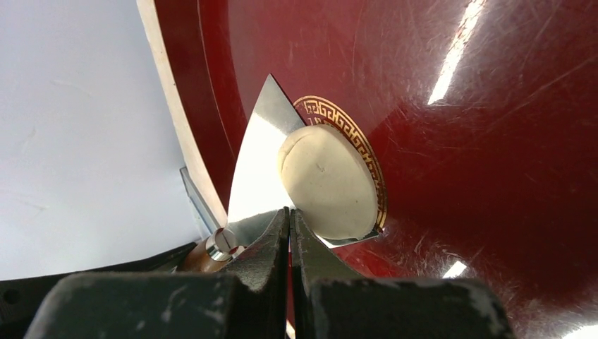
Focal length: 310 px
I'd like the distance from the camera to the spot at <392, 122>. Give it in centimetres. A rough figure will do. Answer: 10 cm.
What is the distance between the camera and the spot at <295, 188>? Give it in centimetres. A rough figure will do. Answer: 14 cm.
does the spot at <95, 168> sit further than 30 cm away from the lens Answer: Yes.
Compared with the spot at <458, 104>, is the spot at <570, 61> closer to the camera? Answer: Yes.
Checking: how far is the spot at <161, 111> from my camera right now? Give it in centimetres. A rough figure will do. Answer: 53 cm.
